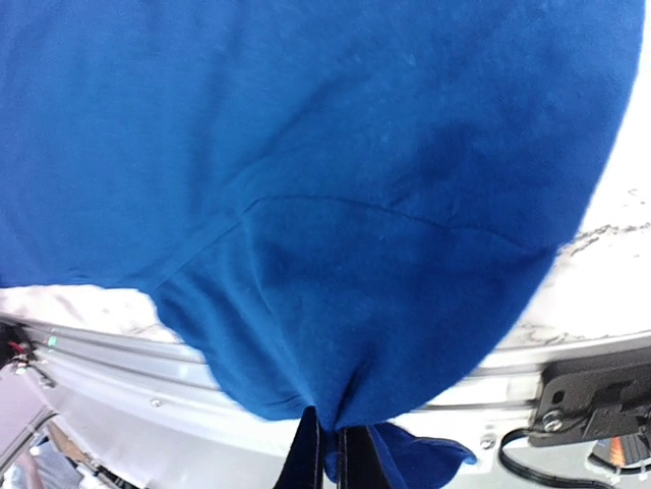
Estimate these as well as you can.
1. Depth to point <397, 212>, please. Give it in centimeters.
approx. 12.1 centimeters
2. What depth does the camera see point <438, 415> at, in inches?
approx. 6.8 inches
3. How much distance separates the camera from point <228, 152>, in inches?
approx. 5.3 inches
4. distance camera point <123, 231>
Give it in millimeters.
approx. 175 millimeters
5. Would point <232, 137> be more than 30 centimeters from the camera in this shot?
no
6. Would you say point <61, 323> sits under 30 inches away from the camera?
yes
